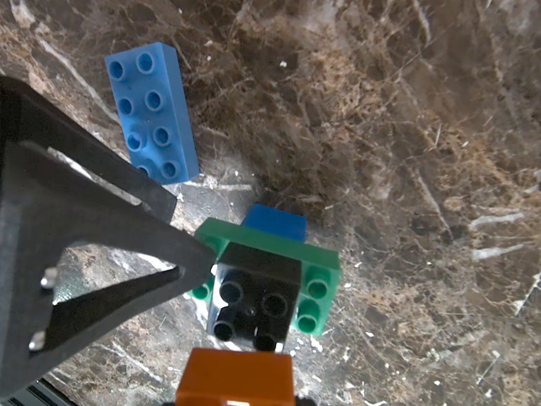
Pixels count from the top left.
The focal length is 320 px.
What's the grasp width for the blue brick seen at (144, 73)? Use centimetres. 4 centimetres
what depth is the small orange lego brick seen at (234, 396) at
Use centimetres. 8 centimetres
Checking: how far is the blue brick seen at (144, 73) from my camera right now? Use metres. 0.16 metres
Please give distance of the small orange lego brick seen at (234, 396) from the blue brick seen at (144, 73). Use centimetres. 14 centimetres
